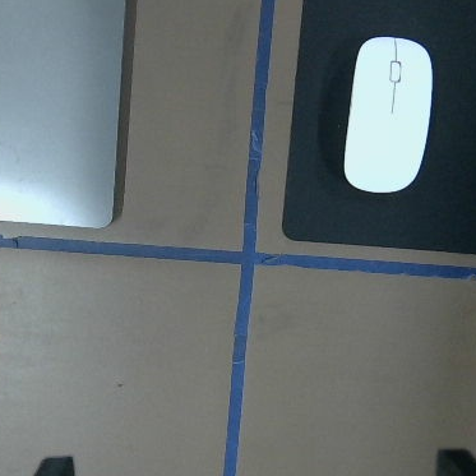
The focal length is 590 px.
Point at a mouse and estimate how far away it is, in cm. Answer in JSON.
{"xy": [391, 98], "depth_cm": 42.6}
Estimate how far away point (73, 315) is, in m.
0.467
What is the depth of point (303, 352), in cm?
47.4
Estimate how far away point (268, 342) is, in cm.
47.2
